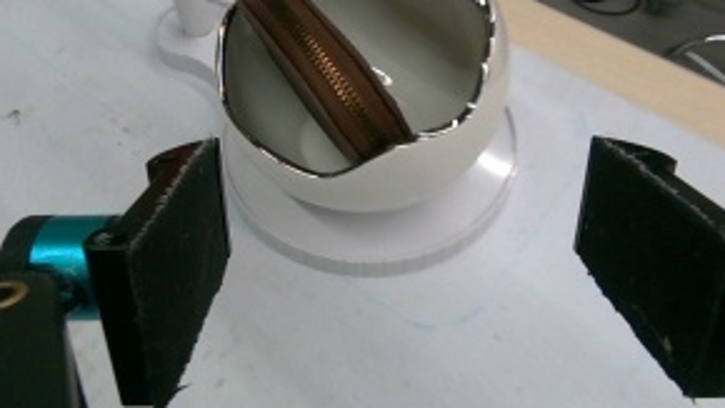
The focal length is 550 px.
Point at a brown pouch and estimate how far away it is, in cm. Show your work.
Location: (326, 68)
Opposite edges: (296, 89), (353, 48)
Size in pixels = sqrt((353 - 296)**2 + (89 - 48)**2) = 70 px
Physical size ~ 2.7 cm
Distance = focal length * physical size / size in pixels = 550 * 2.7 / 70 = 21.2 cm
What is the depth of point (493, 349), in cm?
25.5
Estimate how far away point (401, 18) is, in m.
0.246
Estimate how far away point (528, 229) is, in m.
0.291
